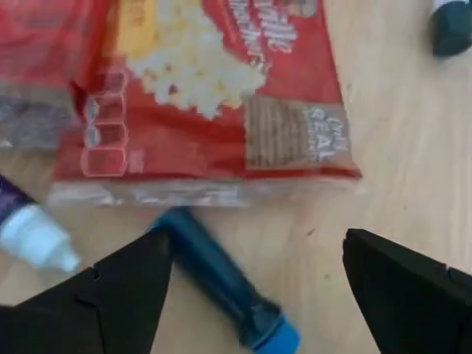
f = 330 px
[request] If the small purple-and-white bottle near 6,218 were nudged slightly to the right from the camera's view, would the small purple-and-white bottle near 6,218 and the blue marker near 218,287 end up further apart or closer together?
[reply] Closer together.
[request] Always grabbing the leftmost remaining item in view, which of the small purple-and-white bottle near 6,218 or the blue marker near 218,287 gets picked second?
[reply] The blue marker.
